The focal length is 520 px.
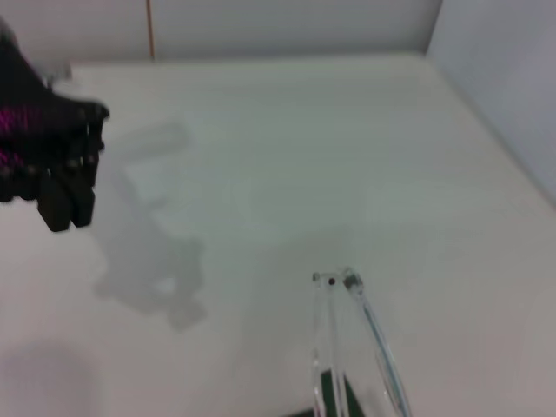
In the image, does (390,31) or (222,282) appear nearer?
(222,282)

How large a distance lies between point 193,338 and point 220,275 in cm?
6.0

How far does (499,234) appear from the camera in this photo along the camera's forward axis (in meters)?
0.50

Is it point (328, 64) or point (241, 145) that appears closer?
point (241, 145)

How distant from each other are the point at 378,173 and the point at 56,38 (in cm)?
40.0

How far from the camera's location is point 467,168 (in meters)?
0.56

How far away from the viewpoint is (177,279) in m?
0.43

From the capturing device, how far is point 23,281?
16.16 inches

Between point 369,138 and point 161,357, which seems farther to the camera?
point 369,138

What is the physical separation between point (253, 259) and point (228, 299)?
0.149ft

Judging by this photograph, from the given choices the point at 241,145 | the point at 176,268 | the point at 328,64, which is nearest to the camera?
the point at 176,268

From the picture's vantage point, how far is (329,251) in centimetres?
46.3

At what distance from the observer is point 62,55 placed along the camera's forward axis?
2.061ft

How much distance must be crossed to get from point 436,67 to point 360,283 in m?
0.39

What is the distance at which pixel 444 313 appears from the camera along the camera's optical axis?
43.0 cm

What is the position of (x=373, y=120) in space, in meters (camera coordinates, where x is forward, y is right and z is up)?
(0.605, 0.102, 0.103)

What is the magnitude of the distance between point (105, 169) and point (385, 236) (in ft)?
0.89

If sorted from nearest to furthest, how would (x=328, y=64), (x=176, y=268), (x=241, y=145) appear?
(x=176, y=268) < (x=241, y=145) < (x=328, y=64)

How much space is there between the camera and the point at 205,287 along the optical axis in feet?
1.39

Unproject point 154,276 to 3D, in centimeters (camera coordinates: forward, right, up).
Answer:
(42.5, -10.5, -5.4)

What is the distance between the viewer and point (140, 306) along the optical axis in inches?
15.96

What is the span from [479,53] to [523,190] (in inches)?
7.37

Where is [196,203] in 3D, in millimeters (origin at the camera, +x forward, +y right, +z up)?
(486, -81, 6)
